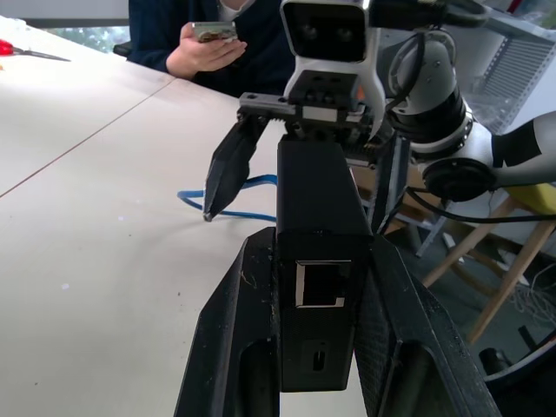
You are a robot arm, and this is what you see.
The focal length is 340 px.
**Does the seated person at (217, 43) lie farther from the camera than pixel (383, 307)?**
yes

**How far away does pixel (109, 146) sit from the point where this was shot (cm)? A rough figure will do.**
40 centimeters

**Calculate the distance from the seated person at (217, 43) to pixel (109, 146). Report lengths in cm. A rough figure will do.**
33 centimeters

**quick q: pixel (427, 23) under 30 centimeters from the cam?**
yes

